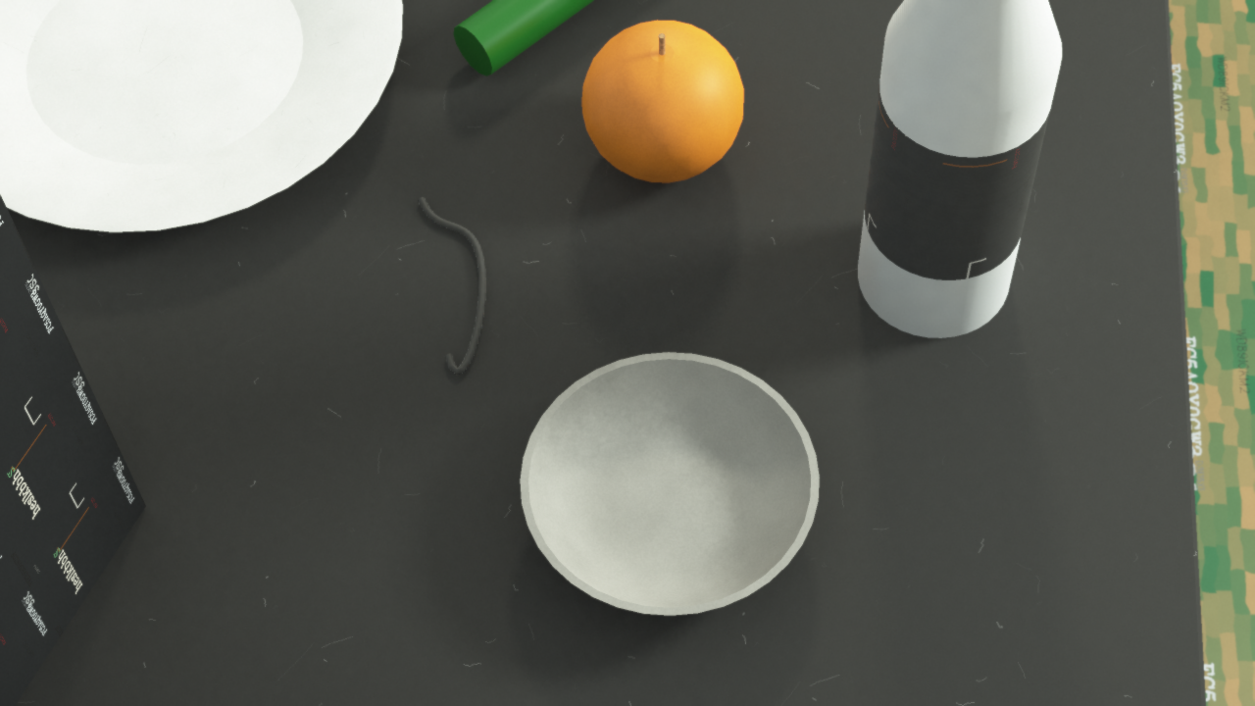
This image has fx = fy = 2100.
> What's the camera's distance to pixel x=892, y=315? In centimeters, please.
approximately 81.4 centimeters
> what is distance of the bowl seen at x=670, y=483 to the camera
In centimeters, please.
approximately 78.0 centimeters
> Is distance camera to pixel x=254, y=134 smaller than 120 centimeters? (Y/N)
Y
> Which one is closer to the lens, pixel x=448, y=671 or pixel x=84, y=142, in this image?
pixel x=448, y=671
> In terms of depth, which comes first from the camera: pixel x=43, y=509 or pixel x=122, y=34?
pixel x=43, y=509
> In this picture, how far from the camera is pixel x=285, y=36? In centimeters, please.
approximately 90.1 centimeters
> So how far is pixel x=892, y=315 from the bowl seen at x=670, y=483? In centimeters, please.
approximately 11.3 centimeters
